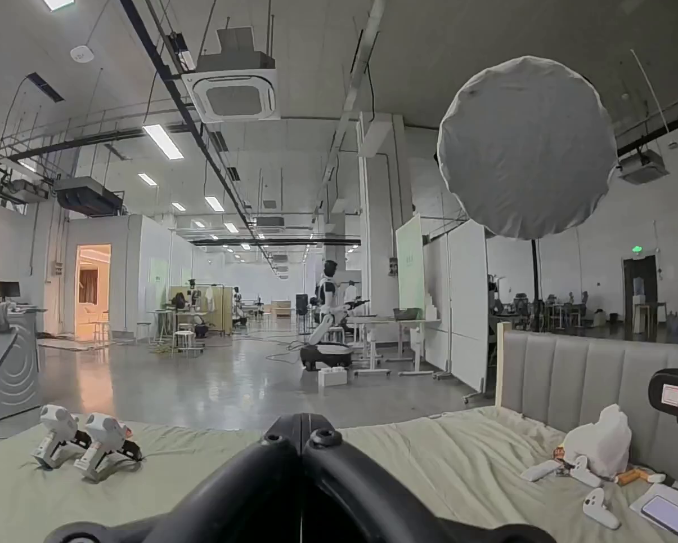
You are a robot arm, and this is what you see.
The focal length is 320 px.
Measured from the camera, is pixel column 63, row 349 farther than pixel column 477, row 450? Reply YES or NO.
YES.

Looking at this photo, is pixel column 158, row 430 farther from the camera than pixel column 430, row 350? Reply YES or NO.
NO.

camera to pixel column 313, row 8 distance pls
Use m.
Pixel column 313, row 8 sits 3.71 metres from the camera.

Of pixel column 102, row 384 and pixel column 224, row 26, which is a longer way from the camera?
Ranking pixel column 102, row 384 and pixel column 224, row 26 by depth, the farther comes out as pixel column 224, row 26.

In three-dimensional space, how far apart are pixel column 477, row 450 and pixel column 224, row 26 (m)?
Measured in 3D, the distance from pixel column 477, row 450 to pixel column 224, row 26 is 5.80 metres.

